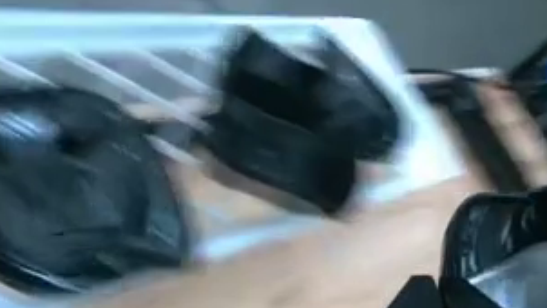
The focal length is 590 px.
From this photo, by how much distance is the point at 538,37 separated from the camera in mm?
3257

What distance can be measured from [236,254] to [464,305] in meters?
0.385

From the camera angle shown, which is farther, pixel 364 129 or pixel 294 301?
pixel 294 301

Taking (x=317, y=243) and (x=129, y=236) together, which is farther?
(x=317, y=243)

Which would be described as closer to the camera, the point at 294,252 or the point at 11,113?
the point at 11,113

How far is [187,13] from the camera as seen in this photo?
1.910 m

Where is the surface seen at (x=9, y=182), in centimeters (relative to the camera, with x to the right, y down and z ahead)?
(-9.6, 1.1, 24.0)

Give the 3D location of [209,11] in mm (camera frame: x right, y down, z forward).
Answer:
(-190, -443, 1958)

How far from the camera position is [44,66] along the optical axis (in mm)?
306

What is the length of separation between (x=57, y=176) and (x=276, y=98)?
0.393 feet

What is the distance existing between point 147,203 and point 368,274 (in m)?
0.309

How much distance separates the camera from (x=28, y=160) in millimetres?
248

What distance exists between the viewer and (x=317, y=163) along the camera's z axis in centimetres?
30.7

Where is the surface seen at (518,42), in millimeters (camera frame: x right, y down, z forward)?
(1339, -618, 3088)

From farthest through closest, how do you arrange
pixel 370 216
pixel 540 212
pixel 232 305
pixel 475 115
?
pixel 475 115 > pixel 370 216 > pixel 232 305 > pixel 540 212

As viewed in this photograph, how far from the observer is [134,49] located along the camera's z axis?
1.094ft

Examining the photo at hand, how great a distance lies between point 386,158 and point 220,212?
16.8 centimetres

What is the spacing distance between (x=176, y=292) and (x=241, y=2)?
174.8 cm

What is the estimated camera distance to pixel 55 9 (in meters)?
1.666

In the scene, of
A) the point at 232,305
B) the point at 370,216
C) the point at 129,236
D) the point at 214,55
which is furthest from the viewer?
the point at 370,216

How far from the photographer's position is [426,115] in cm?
41.7

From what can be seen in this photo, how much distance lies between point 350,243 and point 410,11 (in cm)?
228.0

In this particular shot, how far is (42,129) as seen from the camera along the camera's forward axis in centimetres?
25.7
